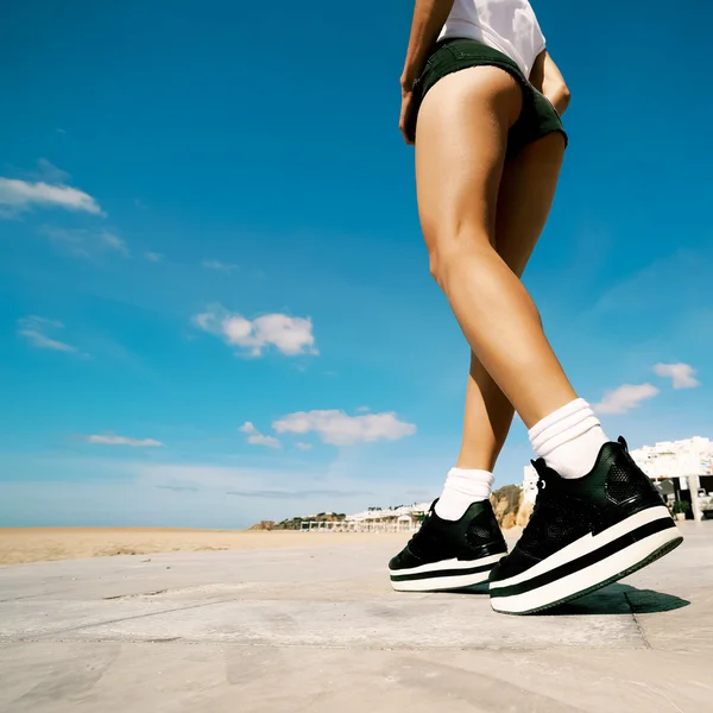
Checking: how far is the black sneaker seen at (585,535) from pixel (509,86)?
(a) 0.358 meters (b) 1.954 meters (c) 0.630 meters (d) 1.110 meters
(c) 0.630 meters

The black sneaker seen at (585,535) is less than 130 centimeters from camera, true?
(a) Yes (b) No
(a) Yes

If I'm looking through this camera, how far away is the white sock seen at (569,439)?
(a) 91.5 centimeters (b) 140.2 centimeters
(a) 91.5 centimeters

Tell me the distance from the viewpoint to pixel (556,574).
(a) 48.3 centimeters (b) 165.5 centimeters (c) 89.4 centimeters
(c) 89.4 centimeters

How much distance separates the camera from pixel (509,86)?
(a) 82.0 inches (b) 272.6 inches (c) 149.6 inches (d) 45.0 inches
(d) 45.0 inches

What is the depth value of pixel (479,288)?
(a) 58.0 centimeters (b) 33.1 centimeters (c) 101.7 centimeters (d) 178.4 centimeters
(c) 101.7 centimeters

